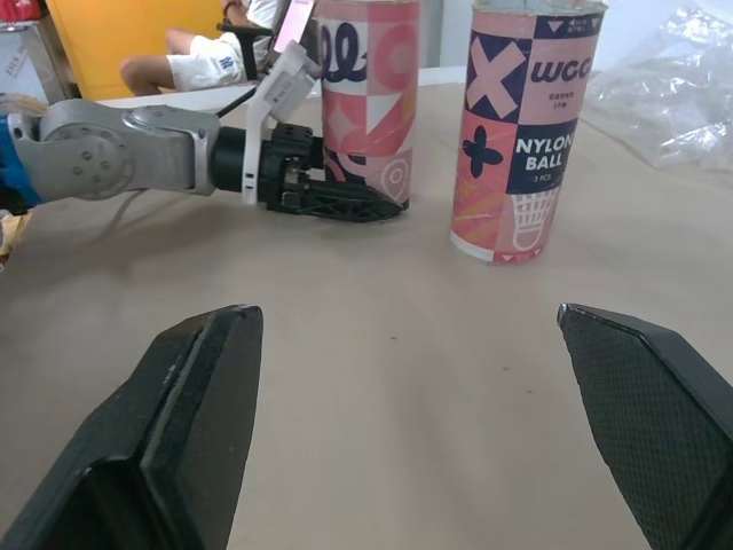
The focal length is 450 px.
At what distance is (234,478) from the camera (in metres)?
0.076

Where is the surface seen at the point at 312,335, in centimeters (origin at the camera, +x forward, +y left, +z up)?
(24.4, 3.0, -3.1)

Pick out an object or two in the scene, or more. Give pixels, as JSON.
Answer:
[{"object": "person", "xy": [218, 59]}]

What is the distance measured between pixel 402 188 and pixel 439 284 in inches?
3.84

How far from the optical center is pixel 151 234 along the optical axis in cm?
33.3

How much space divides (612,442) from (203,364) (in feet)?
0.240

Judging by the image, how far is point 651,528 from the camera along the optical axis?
0.071 m

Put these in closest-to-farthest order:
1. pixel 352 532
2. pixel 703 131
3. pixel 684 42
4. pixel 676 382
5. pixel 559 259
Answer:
pixel 676 382 → pixel 352 532 → pixel 559 259 → pixel 703 131 → pixel 684 42

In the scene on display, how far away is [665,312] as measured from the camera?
253mm

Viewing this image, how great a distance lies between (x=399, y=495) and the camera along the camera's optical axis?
0.563ft

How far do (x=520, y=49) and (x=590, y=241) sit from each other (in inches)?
5.88

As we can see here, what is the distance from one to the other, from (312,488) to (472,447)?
6.7cm

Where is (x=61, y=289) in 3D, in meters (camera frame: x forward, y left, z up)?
(0.283, 0.193, -0.007)

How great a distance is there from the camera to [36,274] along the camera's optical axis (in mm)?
296

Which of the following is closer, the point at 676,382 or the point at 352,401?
the point at 676,382

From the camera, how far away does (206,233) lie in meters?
0.333

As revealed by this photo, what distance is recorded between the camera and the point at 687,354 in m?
0.070

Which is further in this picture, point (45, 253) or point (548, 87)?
point (45, 253)
